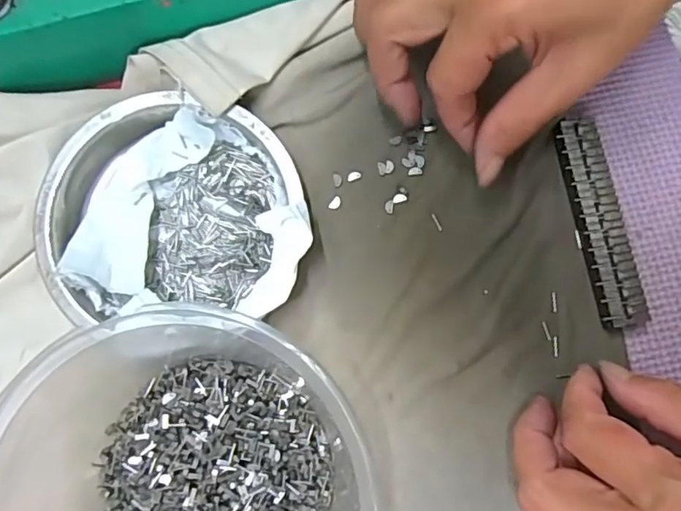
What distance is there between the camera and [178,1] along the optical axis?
0.820 ft

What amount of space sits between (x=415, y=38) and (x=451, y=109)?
32 mm

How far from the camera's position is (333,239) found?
0.863 ft

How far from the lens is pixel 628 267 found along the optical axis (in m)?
0.245

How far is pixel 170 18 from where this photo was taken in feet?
0.853

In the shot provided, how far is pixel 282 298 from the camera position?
231mm

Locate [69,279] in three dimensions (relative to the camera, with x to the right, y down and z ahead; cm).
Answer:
(-12.5, 1.1, 24.9)

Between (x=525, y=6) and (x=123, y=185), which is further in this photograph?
(x=123, y=185)

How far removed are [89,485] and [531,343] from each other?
0.207 m

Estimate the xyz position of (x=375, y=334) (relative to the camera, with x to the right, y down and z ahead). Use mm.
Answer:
(16, 37, 251)

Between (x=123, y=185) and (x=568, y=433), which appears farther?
(x=123, y=185)

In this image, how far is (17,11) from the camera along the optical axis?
0.246m

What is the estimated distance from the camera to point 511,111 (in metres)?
0.220

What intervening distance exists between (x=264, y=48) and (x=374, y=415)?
0.591 ft

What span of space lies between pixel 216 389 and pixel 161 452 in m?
0.034

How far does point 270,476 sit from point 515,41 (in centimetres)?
20.2

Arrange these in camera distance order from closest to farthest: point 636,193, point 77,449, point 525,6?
point 525,6
point 77,449
point 636,193

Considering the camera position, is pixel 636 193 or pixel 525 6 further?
pixel 636 193

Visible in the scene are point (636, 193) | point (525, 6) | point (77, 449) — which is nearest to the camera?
point (525, 6)

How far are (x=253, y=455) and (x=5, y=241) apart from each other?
0.164 meters

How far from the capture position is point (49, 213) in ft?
0.829

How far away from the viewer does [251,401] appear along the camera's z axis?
0.810ft

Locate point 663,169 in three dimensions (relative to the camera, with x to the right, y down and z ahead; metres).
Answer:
(0.157, -0.042, 0.264)
